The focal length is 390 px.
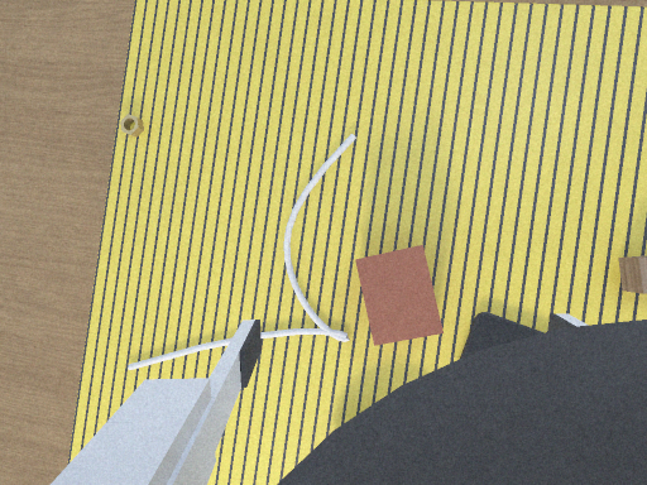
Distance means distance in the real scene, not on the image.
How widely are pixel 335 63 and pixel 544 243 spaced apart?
0.255 metres

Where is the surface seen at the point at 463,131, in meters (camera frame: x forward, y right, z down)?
(0.360, 0.128, -0.101)

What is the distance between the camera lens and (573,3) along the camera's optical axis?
1.147 metres

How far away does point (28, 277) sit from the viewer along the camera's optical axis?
1431 mm

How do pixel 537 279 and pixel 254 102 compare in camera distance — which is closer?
pixel 537 279

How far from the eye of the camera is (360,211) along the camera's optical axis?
37.4 centimetres

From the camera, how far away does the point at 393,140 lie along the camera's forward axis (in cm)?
37.1

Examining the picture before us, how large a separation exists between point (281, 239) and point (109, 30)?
1.461 m

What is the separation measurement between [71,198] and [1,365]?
0.667 metres

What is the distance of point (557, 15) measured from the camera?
34.9 centimetres

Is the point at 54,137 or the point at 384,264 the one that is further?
the point at 54,137

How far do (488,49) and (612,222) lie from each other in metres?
0.188

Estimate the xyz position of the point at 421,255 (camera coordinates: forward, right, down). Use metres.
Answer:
(0.311, 0.078, 0.010)

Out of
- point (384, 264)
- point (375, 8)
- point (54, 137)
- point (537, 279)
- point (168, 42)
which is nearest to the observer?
point (384, 264)

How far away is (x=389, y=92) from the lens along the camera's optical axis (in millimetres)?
373

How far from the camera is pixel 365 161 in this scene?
14.74 inches

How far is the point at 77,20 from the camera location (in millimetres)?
1429
